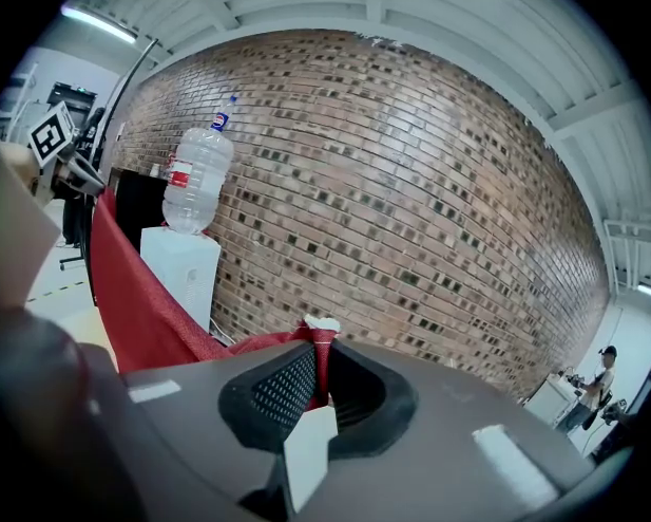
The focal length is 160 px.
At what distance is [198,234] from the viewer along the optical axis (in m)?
0.63

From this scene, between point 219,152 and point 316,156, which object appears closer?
point 219,152

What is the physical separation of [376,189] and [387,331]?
0.71 meters

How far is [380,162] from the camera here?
643 mm

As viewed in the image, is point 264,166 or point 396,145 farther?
point 264,166

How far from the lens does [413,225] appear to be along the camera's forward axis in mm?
672

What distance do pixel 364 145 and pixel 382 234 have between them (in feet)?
1.39

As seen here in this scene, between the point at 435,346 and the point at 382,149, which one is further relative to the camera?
the point at 435,346

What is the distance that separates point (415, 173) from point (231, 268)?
1.09 meters

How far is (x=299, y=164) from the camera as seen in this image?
0.70m

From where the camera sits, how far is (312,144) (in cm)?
67.0

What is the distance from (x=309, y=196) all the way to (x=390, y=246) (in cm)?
44.5

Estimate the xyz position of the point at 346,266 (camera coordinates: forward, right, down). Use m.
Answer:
(0.754, 0.100, 0.027)

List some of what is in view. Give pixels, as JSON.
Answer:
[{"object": "small white tag", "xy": [322, 325]}]

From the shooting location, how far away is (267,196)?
749 mm

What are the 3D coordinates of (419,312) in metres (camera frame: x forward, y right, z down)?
(0.737, 0.484, 0.264)

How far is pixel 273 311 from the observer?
864mm

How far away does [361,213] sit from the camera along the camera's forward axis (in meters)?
0.70
